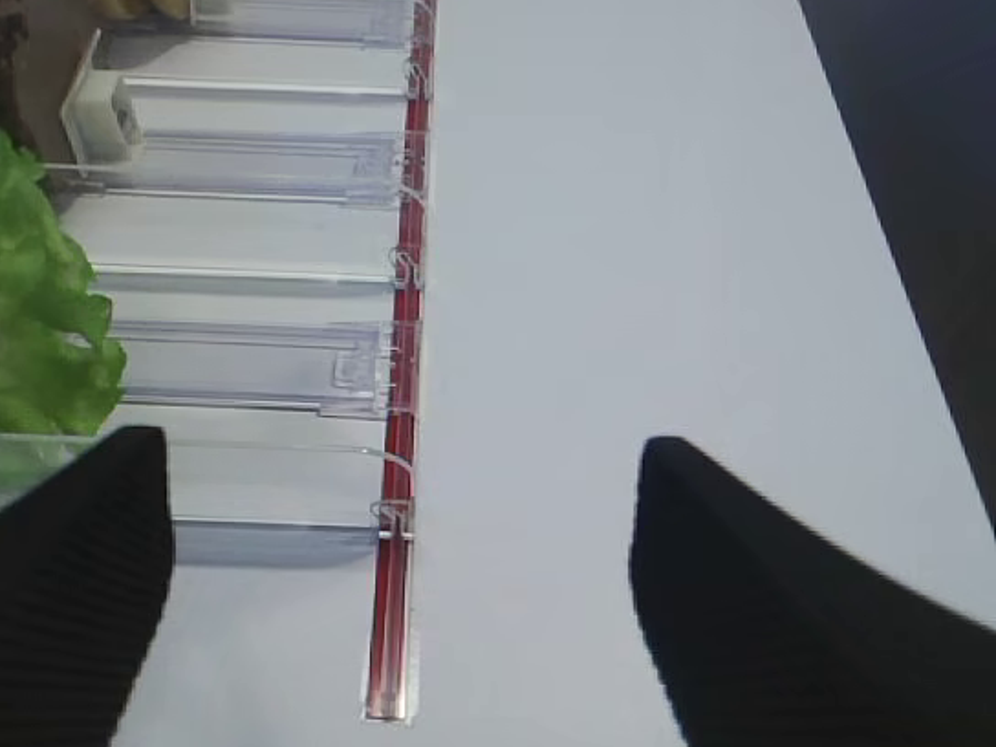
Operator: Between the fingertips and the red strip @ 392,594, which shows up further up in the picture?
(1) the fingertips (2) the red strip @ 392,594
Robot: 1
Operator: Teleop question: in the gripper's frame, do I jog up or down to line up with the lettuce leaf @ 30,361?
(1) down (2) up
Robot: 1
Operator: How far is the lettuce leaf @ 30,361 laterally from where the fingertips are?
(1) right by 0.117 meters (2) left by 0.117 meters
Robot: 2
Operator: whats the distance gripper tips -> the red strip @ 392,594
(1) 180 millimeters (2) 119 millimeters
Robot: 1
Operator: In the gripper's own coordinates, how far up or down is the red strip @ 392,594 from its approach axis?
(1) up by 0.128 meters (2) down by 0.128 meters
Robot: 2
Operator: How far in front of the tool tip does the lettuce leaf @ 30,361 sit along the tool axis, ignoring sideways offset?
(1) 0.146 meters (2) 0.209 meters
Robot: 1
